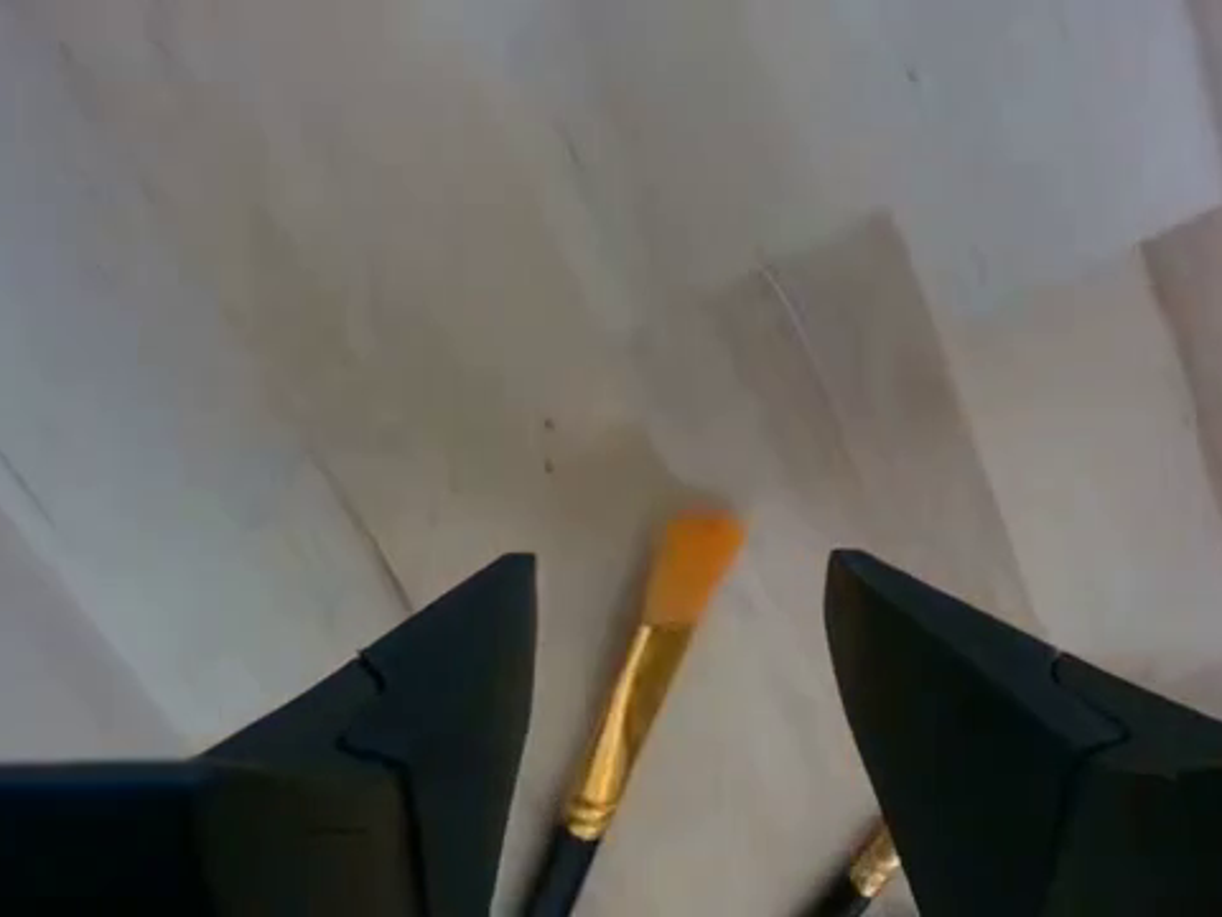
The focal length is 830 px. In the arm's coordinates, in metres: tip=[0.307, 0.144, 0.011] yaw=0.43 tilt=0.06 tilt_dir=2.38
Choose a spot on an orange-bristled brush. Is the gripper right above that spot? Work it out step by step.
Orange-bristled brush: at (632, 701)
Going straight down, the gripper lands at: (695, 539)
Gap right in the image ≈ -0.009 m
Gap up in the image ≈ -0.028 m
Image right, in the arm's axes = (cos(yaw), sin(yaw)) = (cos(0.43), sin(0.43)) = (0.909, 0.417)
Image up, in the arm's axes = (-sin(yaw), cos(yaw)) = (-0.417, 0.909)
Move = gap right × image right + gap up × image up = -0.009 × (0.909, 0.417) + (-0.028) × (-0.417, 0.909) = (0.003, -0.029) m
Goal = tip + move = (0.307, 0.144) + (0.003, -0.029) = (0.310, 0.115) m
Length of the move = √(0.003² + (-0.029)²) = 0.029 m
Lined up (within 0.02 m)? 0.029 ≥ 0.02, so no
